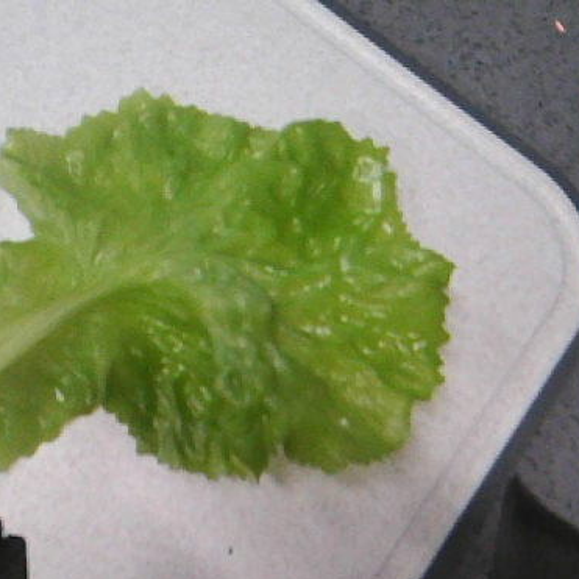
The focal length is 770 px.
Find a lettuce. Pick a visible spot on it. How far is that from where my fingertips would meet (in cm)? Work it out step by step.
Where the fingertips would meet: pixel (261, 567), depth ~ 11.7 cm
Lettuce: pixel (223, 284), depth ~ 19.7 cm
Ahead = object depth - fingertip depth = 19.7 - 11.7 = 8.0 cm
Right of the fingertips ~ -0.8 cm
Down from the fingertips ~ -5.0 cm
Total distance = sqrt(ahead**2 + right**2 + down**2) = sqrt(8.0**2 + (-0.8)**2 + (-5.0)**2) = 9.5 cm
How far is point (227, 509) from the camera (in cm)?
20.6
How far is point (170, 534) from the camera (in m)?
0.201
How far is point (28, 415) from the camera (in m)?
0.198
